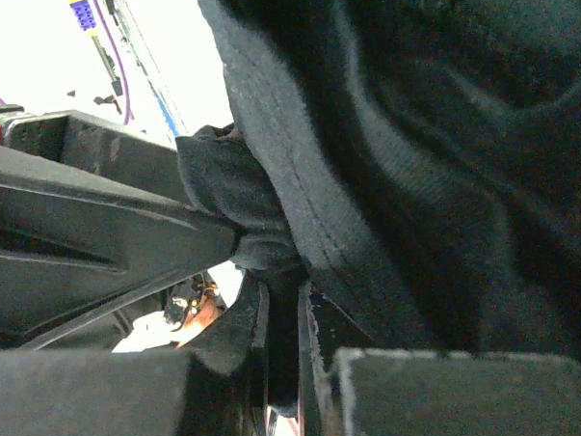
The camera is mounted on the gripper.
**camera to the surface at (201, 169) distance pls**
Maybe 12.0 cm.

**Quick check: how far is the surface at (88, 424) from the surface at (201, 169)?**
Around 9.6 cm.

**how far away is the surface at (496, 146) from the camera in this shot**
I'd estimate 5.6 cm.

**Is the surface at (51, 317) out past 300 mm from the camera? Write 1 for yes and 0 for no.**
0

